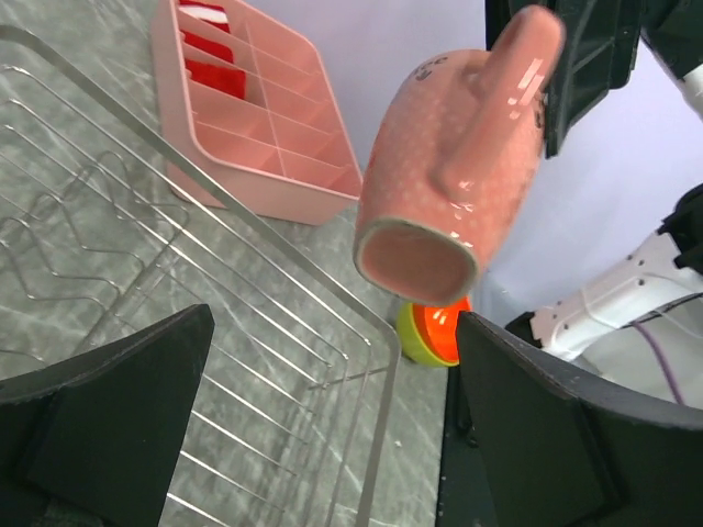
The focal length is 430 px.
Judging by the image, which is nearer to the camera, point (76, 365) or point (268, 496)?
point (76, 365)

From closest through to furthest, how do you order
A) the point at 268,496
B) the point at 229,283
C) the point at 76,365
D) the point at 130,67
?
the point at 76,365
the point at 268,496
the point at 229,283
the point at 130,67

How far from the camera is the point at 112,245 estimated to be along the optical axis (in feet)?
1.280

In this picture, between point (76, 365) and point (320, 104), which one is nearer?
point (76, 365)

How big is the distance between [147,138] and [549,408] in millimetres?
350

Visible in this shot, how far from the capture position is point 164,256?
1.378 ft

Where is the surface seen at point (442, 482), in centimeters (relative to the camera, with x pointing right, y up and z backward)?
(11.3, -26.6, -52.5)

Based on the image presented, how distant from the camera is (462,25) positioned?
0.613 metres

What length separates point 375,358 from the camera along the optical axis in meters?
0.550

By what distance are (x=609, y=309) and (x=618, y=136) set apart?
33.4 centimetres

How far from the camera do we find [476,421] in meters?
0.125

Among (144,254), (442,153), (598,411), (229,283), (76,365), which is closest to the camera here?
(598,411)

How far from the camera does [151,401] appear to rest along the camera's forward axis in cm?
10.6

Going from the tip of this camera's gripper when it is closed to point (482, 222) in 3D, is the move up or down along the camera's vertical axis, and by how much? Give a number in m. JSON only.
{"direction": "up", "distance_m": 0.031}

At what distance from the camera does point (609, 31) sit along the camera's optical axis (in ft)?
0.654

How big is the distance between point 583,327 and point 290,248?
378 millimetres

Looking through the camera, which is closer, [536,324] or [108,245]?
[108,245]

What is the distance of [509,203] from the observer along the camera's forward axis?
141 mm

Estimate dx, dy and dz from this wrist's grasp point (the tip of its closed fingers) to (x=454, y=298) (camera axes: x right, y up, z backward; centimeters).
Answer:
(4.3, 0.6, -0.3)

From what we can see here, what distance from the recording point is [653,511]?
0.057 m

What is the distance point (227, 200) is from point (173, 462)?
0.889 ft

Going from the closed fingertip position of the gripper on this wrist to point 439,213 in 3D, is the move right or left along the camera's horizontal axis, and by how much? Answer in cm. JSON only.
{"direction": "right", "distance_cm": 3.3}

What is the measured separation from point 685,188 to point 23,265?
894 mm

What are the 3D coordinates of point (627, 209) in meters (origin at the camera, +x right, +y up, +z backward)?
(0.484, 0.100, -0.742)

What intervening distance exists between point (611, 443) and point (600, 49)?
20.2cm

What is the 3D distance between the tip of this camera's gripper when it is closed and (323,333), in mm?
369

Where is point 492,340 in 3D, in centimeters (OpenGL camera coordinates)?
(3.7, -2.0, -11.3)
